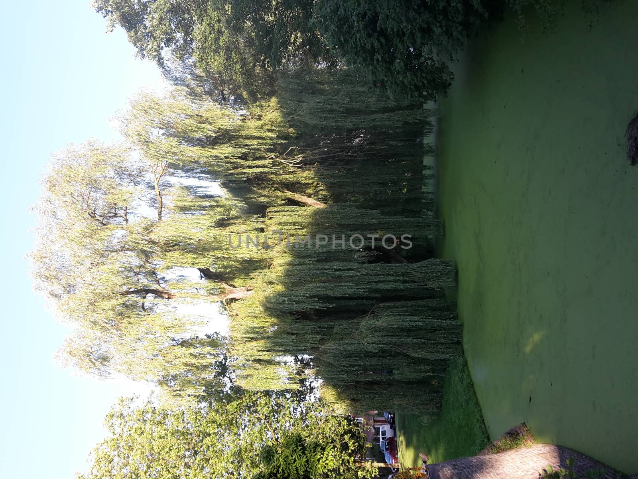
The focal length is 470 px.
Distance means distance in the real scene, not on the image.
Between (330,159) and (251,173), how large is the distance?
7.83ft

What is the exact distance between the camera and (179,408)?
15008 mm

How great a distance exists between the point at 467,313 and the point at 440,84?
209 inches

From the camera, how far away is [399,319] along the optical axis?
1130 centimetres

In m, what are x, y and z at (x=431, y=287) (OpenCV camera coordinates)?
(2.92, 1.26, 12.16)

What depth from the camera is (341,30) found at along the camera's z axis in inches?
354

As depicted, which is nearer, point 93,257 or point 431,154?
point 93,257

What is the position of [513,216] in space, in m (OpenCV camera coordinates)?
(3.49, -0.40, 8.38)

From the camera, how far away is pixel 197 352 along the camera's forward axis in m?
11.4

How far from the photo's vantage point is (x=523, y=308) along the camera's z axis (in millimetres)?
7910

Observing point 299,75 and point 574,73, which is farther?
point 299,75

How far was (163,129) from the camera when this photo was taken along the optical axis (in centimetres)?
1131

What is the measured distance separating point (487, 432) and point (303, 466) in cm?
513

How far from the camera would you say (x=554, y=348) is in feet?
22.3

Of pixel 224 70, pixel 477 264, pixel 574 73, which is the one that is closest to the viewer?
pixel 574 73

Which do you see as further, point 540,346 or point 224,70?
point 224,70

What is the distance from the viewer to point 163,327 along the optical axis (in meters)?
11.0

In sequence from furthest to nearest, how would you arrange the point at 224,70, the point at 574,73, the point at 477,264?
the point at 224,70
the point at 477,264
the point at 574,73

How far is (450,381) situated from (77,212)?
1004cm

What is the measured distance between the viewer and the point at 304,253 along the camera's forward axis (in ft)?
37.7

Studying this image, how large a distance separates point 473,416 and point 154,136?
32.2 ft

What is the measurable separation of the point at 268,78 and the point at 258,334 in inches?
293

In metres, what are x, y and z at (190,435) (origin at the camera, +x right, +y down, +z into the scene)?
(-4.08, 6.23, 14.86)
